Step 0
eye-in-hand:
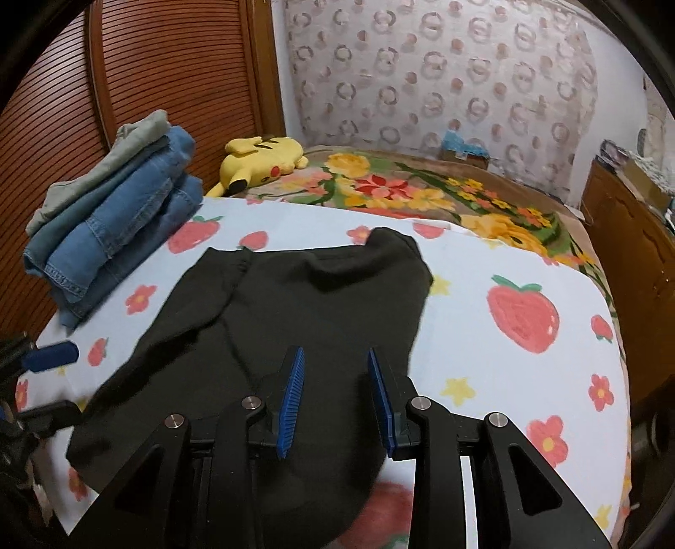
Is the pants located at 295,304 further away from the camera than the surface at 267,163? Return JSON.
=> {"answer": false}
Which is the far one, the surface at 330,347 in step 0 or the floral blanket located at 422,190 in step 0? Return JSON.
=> {"answer": "floral blanket located at 422,190 in step 0"}
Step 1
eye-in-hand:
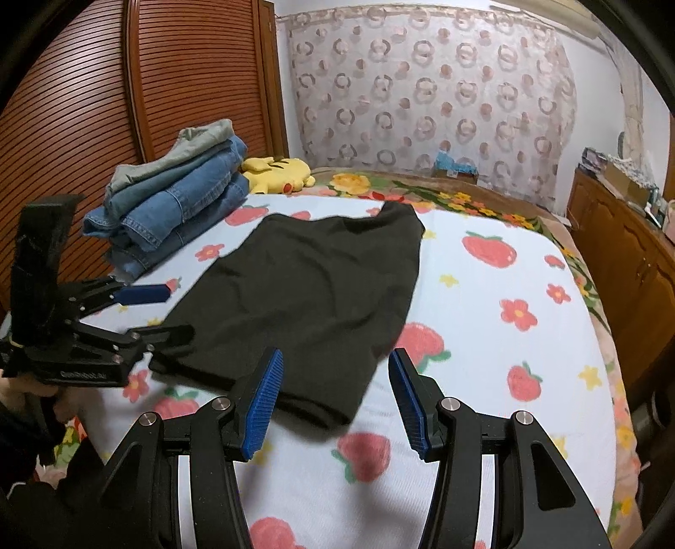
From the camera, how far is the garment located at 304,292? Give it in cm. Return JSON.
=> {"answer_cm": 25.3}
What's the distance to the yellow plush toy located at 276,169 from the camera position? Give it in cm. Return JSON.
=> {"answer_cm": 111.2}
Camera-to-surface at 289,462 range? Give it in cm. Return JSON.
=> {"answer_cm": 13.9}
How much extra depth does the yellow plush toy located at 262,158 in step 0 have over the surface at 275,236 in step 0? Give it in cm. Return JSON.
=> {"answer_cm": 57.9}
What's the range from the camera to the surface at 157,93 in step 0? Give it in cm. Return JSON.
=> {"answer_cm": 58.8}
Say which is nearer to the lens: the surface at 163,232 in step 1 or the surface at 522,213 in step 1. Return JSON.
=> {"answer": "surface at 163,232 in step 1"}
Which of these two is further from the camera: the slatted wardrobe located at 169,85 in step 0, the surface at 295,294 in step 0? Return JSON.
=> {"answer": "slatted wardrobe located at 169,85 in step 0"}
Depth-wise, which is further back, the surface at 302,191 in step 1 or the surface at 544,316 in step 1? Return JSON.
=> {"answer": "surface at 302,191 in step 1"}
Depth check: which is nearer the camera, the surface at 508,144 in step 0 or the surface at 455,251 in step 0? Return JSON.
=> {"answer": "surface at 455,251 in step 0"}
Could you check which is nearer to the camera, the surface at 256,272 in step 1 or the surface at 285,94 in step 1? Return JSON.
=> {"answer": "surface at 256,272 in step 1"}
